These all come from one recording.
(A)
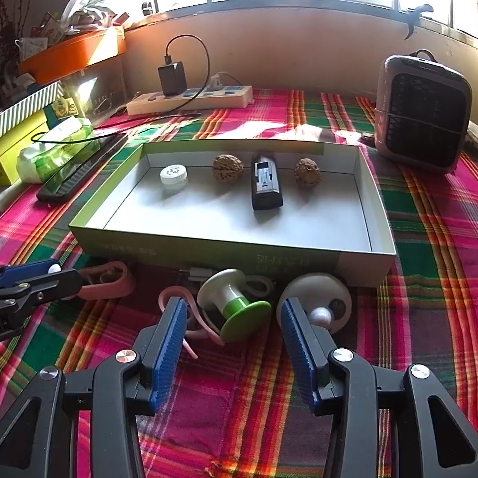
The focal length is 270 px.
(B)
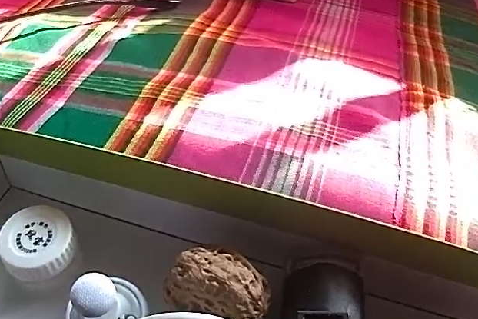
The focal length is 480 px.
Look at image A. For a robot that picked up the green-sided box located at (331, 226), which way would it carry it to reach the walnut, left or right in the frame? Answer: Left.
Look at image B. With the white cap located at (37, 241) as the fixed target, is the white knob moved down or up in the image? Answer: Up.
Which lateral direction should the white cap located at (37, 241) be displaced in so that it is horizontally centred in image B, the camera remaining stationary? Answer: Right.
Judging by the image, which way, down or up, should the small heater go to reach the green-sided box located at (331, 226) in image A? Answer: Down.
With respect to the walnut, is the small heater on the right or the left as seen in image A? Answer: Right.
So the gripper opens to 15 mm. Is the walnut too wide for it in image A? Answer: Yes.
